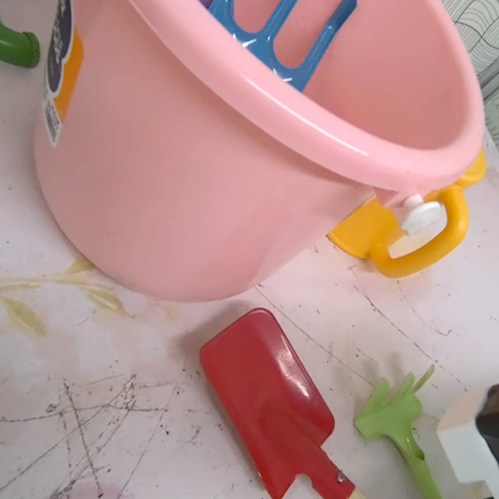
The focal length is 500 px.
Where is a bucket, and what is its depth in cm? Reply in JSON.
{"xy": [203, 167], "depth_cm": 19.5}
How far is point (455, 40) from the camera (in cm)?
28.2
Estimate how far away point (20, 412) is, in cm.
23.4
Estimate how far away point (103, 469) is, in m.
0.24
